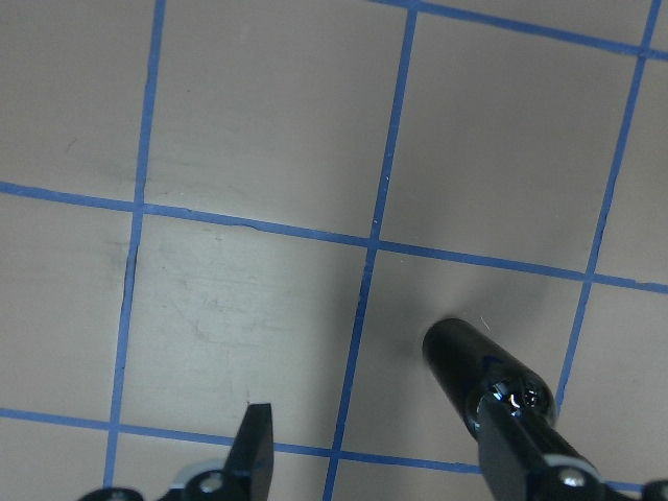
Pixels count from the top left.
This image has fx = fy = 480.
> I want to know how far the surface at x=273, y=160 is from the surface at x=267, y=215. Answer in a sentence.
In the real scene, the surface at x=273, y=160 and the surface at x=267, y=215 are separated by 5.6 cm, point to point.
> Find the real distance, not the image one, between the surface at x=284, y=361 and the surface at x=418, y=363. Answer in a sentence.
The distance of the surface at x=284, y=361 from the surface at x=418, y=363 is about 14.5 cm.
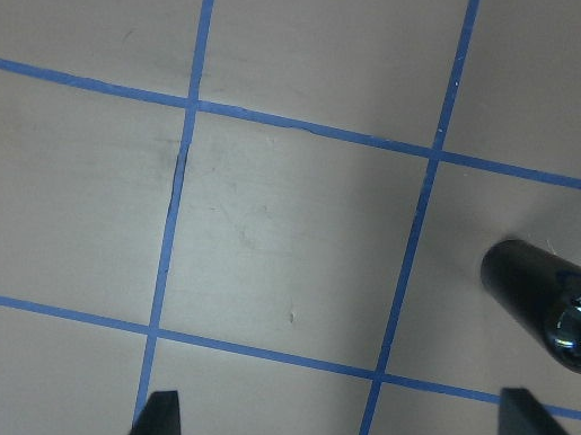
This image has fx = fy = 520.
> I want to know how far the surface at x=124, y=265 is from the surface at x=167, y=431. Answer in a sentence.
In the real scene, the surface at x=124, y=265 and the surface at x=167, y=431 are separated by 42.3 cm, point to point.
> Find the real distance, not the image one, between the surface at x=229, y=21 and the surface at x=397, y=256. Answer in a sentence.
The distance of the surface at x=229, y=21 from the surface at x=397, y=256 is about 28.0 cm.
